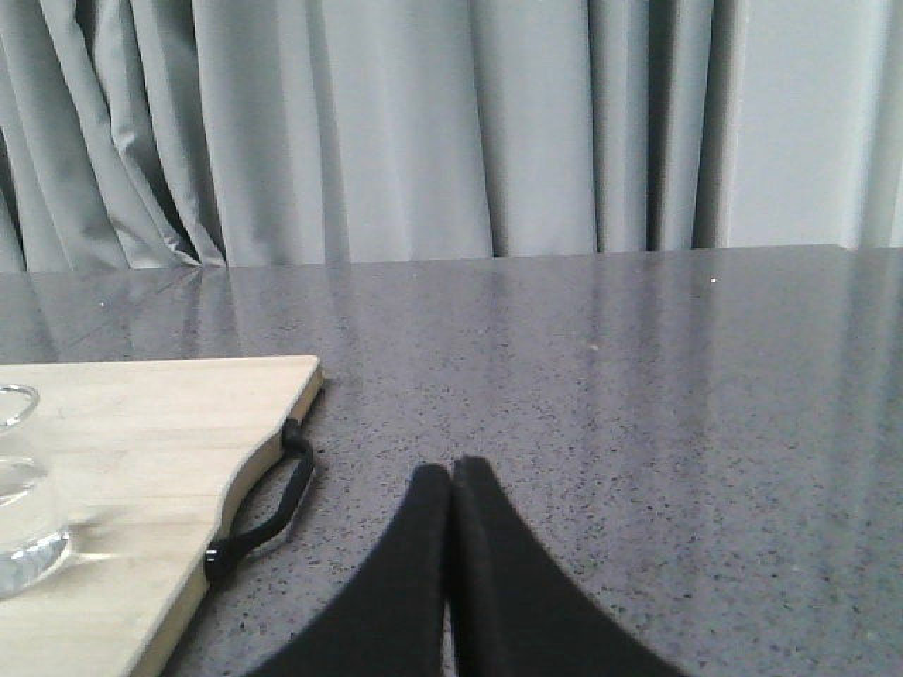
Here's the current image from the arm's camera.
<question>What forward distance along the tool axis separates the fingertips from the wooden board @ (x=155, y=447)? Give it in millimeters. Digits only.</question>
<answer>194</answer>
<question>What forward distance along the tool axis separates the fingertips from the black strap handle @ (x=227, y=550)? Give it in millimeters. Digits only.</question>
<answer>118</answer>
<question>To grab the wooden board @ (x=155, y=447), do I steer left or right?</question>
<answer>left</answer>
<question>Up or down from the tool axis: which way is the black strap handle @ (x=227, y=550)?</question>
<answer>down</answer>
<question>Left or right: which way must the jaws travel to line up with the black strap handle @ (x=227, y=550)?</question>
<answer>left</answer>
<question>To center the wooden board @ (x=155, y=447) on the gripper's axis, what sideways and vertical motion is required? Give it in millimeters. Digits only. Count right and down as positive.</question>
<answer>(-141, 101)</answer>
